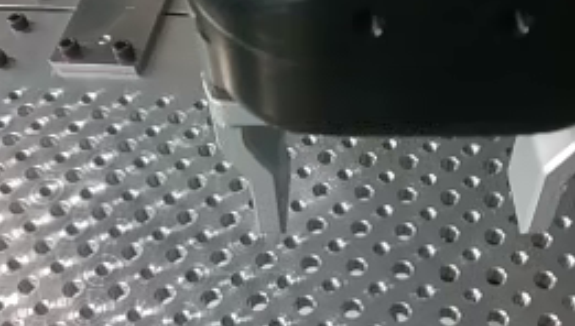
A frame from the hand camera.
- Has the spot at pixel (115,87) got more than 50cm of space between it and the camera? True or false?
= false
- What's the range from the camera to the spot at pixel (569,203)? Use centimeters. Digits only.
= 29.1
- How far from the camera would you say the spot at pixel (60,73) is? Use centimeters. Digits only.
= 38.0
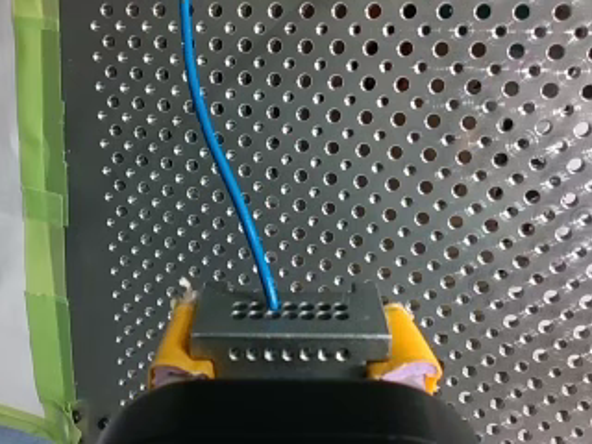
- Has the spot at pixel (106,182) got more than 62cm of space between it and the camera? True or false?
= false
- What's the range from the camera to the perforated table at (489,185)? Use centimeters. Digits only.
= 32.6
- How far from the camera would you say the spot at pixel (135,204) is? Use centimeters. Digits only.
= 40.3
